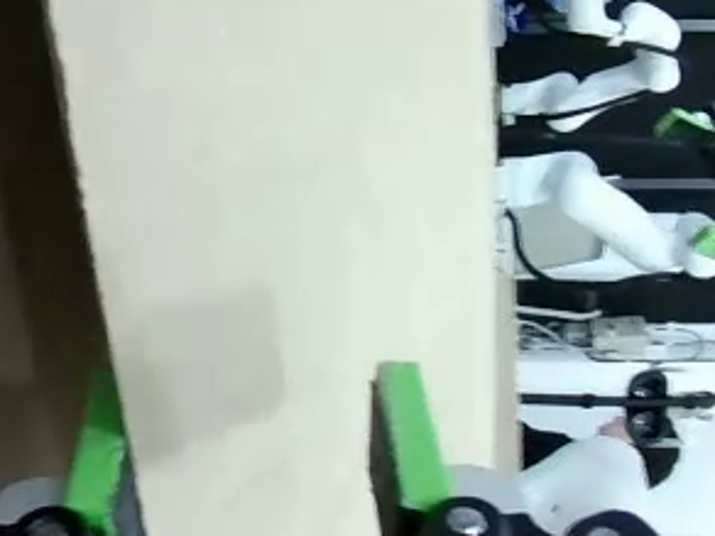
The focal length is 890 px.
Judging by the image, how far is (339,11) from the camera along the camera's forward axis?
149mm

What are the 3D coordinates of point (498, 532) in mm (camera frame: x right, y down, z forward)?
(18, 32, 105)

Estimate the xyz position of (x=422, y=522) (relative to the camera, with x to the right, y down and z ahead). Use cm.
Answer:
(0.9, 3.2, 11.1)

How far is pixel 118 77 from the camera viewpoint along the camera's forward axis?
0.362 feet

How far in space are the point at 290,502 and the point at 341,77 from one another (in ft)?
0.252

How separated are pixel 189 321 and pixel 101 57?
4.1 cm

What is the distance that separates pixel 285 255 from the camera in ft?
0.480

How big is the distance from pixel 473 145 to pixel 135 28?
10.1 centimetres

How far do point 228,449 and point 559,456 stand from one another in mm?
873

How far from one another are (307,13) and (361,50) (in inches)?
0.66

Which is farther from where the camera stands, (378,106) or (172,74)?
(378,106)

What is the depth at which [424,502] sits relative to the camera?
113mm

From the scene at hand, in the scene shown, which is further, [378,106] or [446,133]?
[446,133]

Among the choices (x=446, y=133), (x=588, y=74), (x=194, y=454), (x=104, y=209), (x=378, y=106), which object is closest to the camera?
(x=104, y=209)

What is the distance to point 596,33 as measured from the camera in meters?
2.353

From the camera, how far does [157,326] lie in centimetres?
12.3

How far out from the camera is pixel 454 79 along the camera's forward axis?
0.186 m

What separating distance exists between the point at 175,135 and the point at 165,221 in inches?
0.48

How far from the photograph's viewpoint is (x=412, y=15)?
0.170m

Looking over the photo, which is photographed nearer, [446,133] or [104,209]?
[104,209]

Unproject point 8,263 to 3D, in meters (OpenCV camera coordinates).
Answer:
(-0.081, 0.000, 0.195)

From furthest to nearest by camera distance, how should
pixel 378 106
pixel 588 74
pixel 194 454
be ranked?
pixel 588 74
pixel 378 106
pixel 194 454

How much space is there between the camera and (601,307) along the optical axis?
477.5 cm
